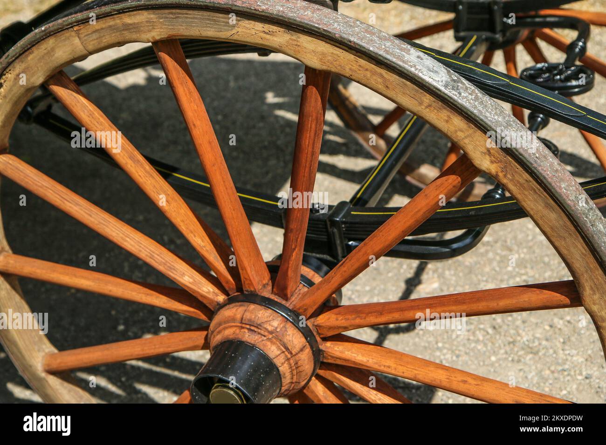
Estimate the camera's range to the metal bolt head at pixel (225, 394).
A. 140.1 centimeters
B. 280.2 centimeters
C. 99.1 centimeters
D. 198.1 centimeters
A. 140.1 centimeters
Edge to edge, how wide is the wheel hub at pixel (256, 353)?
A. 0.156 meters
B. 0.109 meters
A. 0.156 meters
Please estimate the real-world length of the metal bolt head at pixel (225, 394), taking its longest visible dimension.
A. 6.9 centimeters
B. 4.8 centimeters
B. 4.8 centimeters
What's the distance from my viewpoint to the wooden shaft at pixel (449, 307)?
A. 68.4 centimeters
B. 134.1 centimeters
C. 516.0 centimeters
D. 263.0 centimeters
B. 134.1 centimeters
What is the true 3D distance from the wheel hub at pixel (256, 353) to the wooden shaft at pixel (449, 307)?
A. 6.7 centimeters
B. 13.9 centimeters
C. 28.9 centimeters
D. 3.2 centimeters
C. 28.9 centimeters
